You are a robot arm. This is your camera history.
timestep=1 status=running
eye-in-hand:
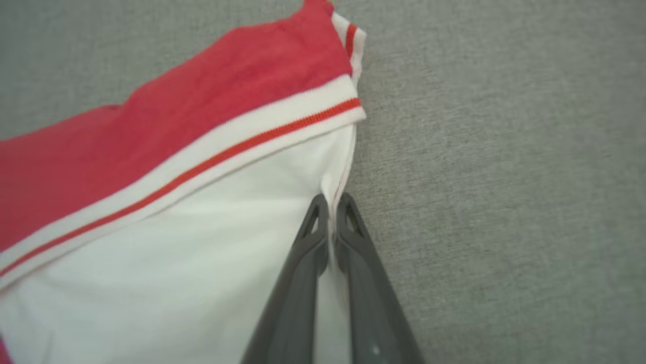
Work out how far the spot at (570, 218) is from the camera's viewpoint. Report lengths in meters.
0.100 metres
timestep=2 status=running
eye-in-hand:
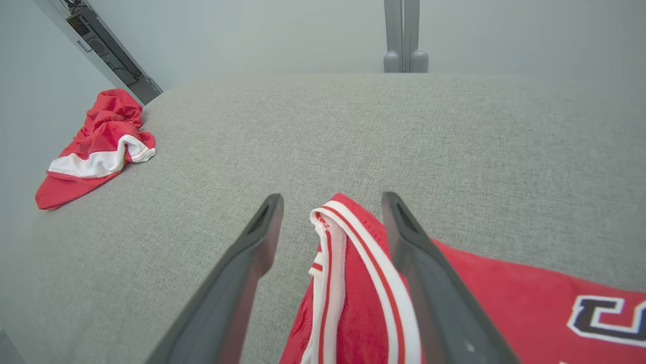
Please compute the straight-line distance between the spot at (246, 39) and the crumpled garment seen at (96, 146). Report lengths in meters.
0.544 metres
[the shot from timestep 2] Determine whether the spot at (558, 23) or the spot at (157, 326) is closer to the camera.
the spot at (157, 326)
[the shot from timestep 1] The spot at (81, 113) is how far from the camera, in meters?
0.125 metres
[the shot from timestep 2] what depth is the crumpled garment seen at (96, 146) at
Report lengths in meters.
0.341 metres
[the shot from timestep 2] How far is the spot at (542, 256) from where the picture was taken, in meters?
0.159 metres
